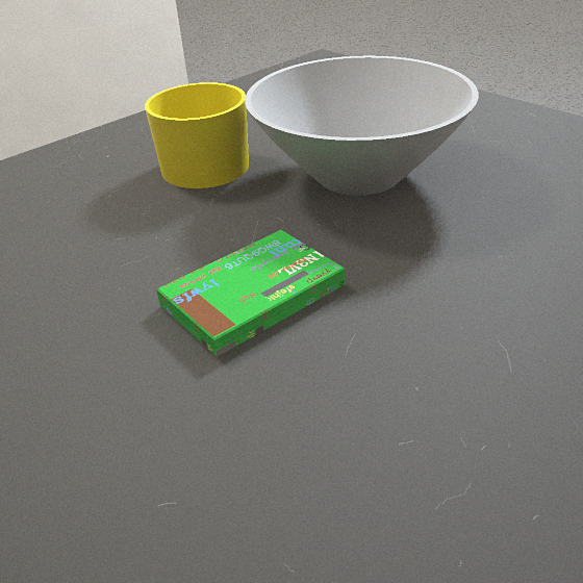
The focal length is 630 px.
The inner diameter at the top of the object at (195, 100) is 63 mm.
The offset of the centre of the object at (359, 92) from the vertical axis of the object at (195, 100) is 111 mm.
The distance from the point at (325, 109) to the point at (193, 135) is 103 mm.
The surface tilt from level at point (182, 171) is 87°.
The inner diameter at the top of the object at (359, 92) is 137 mm.
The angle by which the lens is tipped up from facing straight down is 53°.
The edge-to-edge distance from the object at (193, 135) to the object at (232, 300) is 90 mm.
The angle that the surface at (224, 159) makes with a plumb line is 3°.
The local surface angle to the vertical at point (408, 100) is 37°.
